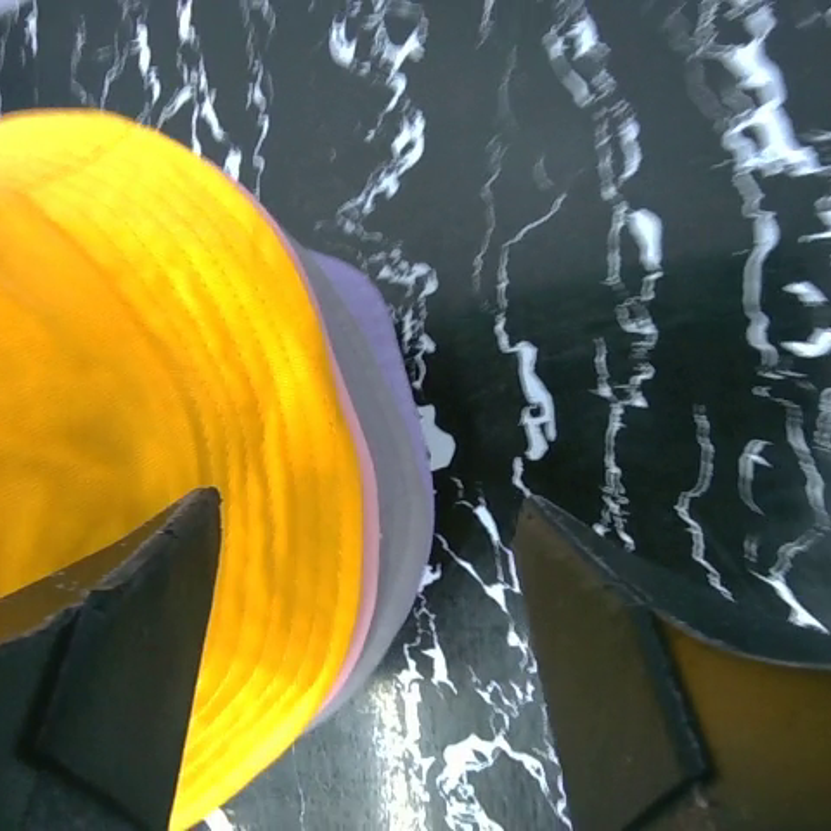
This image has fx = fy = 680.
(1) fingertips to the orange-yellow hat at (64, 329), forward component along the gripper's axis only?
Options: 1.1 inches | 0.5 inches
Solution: 1.1 inches
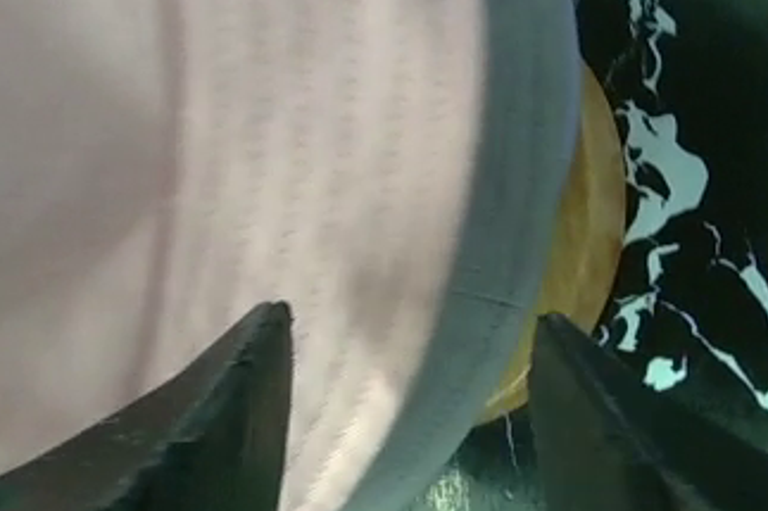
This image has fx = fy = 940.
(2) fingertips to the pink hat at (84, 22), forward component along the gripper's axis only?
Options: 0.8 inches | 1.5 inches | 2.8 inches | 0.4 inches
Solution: 1.5 inches
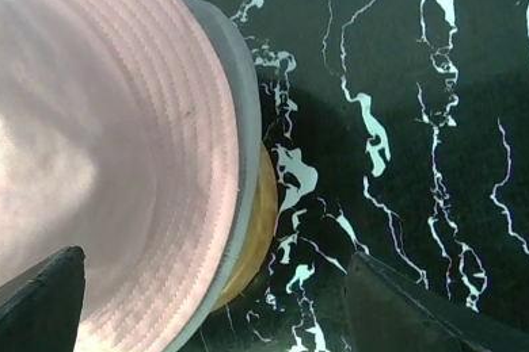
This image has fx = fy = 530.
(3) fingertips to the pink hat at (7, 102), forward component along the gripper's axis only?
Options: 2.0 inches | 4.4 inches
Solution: 2.0 inches
